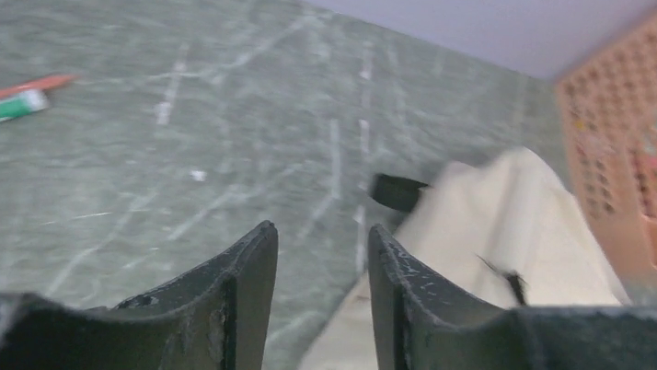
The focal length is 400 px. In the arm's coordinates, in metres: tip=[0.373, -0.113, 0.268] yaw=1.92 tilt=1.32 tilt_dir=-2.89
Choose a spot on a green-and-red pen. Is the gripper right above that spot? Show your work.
Green-and-red pen: pixel (2, 109)
Going straight down, the gripper lands at: (235, 305)
Error right in the picture ≈ -0.220 m
Error up in the picture ≈ 0.150 m
Picture right, in the arm's axes = (cos(yaw), sin(yaw)) = (cos(1.92), sin(1.92)) = (-0.342, 0.940)
Picture up, in the arm's axes = (-sin(yaw), cos(yaw)) = (-0.940, -0.342)
Move = error right × picture right + error up × picture up = -0.220 × (-0.342, 0.940) + 0.150 × (-0.940, -0.342) = (-0.066, -0.258) m
New position = tip + move = (0.373, -0.113) + (-0.066, -0.258) = (0.307, -0.371) m
Length of the move = √((-0.066)² + (-0.258)²) = 0.266 m
Lined up (within 0.02 m)? 0.266 ≥ 0.02, so no
